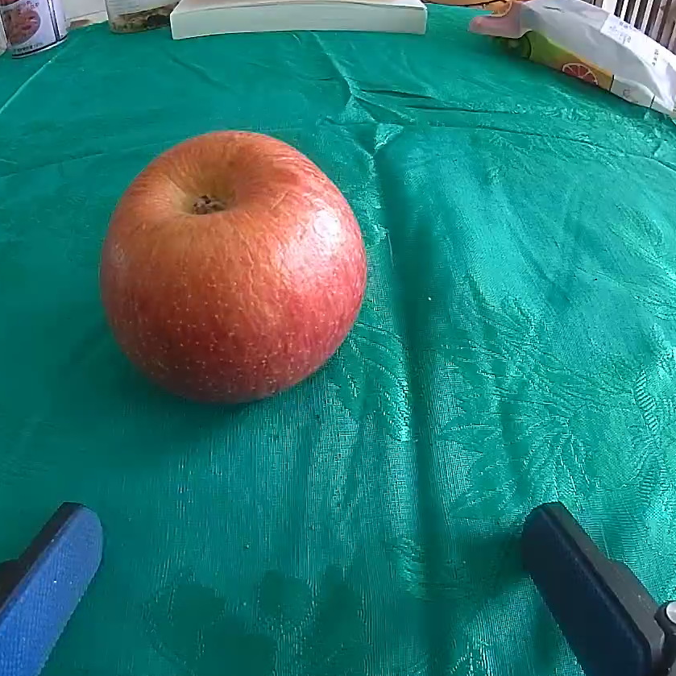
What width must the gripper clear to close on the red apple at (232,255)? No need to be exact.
My estimate is 6 cm.
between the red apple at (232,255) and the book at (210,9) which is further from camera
The book is further away.
